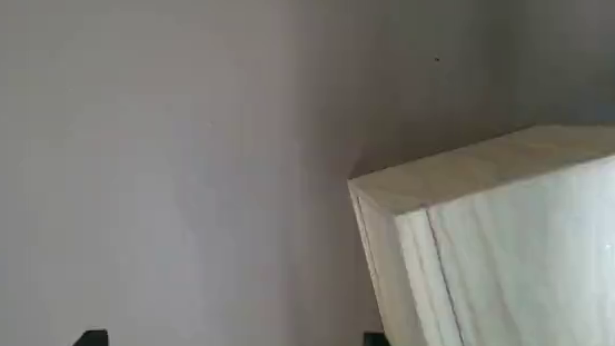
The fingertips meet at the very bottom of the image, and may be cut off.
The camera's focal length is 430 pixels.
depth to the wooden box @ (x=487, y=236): 0.37 meters.
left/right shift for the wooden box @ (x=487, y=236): Right by 0.20 meters.
